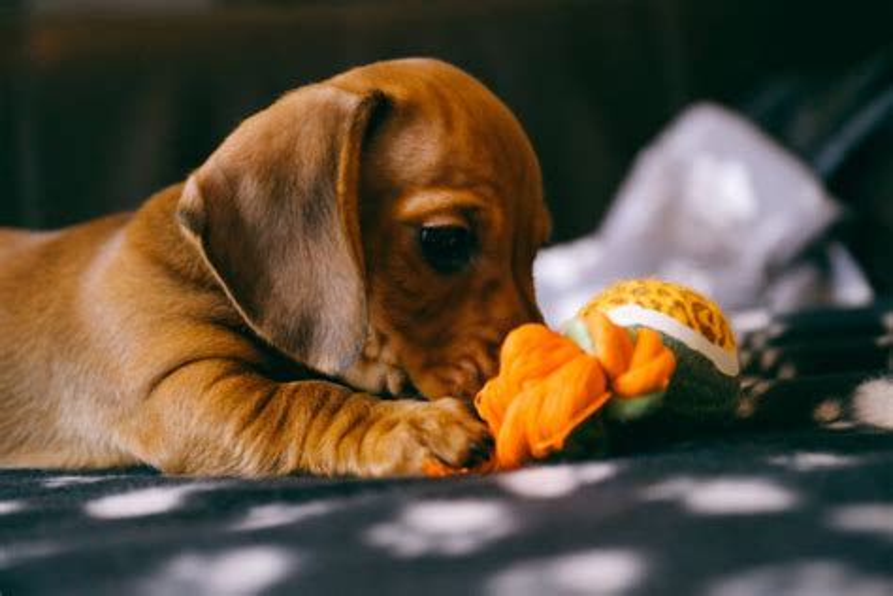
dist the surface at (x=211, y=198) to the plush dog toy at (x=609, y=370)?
Around 18.7 centimetres
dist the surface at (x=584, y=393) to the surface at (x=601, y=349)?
Around 2.2 centimetres
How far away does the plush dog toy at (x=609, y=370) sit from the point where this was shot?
Around 54.4 centimetres
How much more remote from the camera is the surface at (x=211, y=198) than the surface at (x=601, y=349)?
Around 8.9 centimetres
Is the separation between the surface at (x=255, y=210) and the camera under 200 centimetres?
Yes
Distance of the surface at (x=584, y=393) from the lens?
Around 53.1 centimetres
